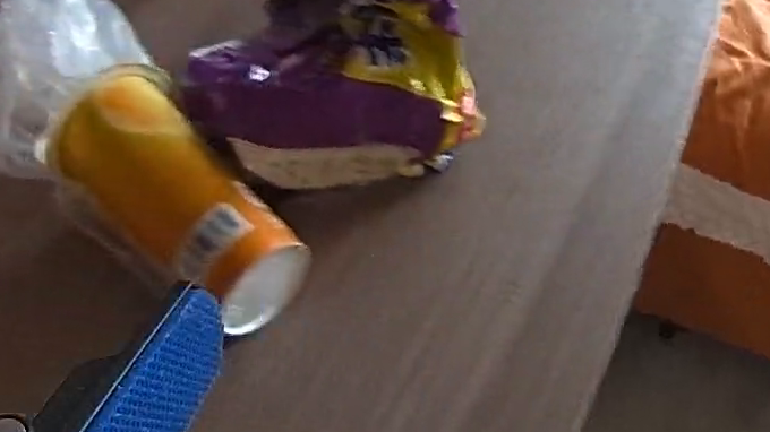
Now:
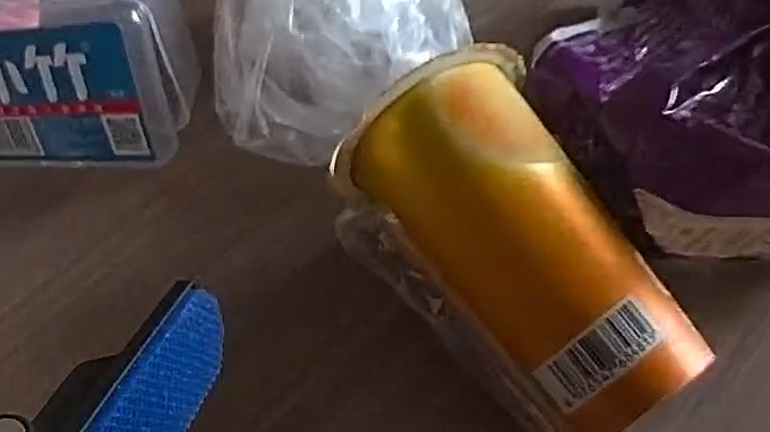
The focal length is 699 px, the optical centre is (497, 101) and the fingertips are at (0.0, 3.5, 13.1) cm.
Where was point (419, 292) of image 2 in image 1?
[112, 240]
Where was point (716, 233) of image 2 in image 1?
[303, 165]
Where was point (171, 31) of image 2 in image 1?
out of view
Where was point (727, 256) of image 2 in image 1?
[329, 185]
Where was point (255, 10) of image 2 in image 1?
[1, 74]
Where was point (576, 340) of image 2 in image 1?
[190, 238]
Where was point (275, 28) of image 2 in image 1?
[16, 85]
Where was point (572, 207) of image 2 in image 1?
[189, 155]
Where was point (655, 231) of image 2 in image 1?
[254, 167]
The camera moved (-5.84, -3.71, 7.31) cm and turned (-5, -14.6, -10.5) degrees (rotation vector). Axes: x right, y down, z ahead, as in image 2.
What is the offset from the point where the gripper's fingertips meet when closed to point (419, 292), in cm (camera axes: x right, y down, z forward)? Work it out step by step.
In image 1: (112, 240)
Lens distortion: noticeable, but triangulation still works here
Corrected for the turn = (112, 240) rotated by (5, 14.6, 10.5) degrees = (310, 118)
Shift in y = 118 - 292 = -174 px
Pixels from centre = 118 - 101 = 17 px
Depth = (focal length * move down - pixels from centre * move ahead) / shift = (699 * (-3.71) - 17 * 7.31) / (-174) = (-2593.29 - 124.27) / (-174) = -2717.56 / (-174) = 15.6 cm
Right of the camera = (x - centre x) * depth / focal length = (419 - 497) * 15.6 / 699 = -1.7 cm
Down from the camera = (y - centre y) * depth / focal length = (292 - 101) * 15.6 / 699 = 4.3 cm
From the fingertips = (right, down, depth) - fingertips = (-1.7, 4.3, 15.6) - (0.0, 3.5, 13.1) = (-1.7, 0.8, 2.5) cm
Between the fingers? no
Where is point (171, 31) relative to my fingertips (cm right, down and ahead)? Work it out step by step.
In image 1: out of view, so can't triangulate
Estimated depth ≈ 19.1 cm
Right of the camera ≈ -9.7 cm
Down from the camera ≈ -2.1 cm
From the fingertips = (right, down, depth) - fingertips = (-9.7, -2.1, 19.1) - (0.0, 3.5, 13.1) = (-9.7, -5.6, 6.0) cm
Between the fingers? no
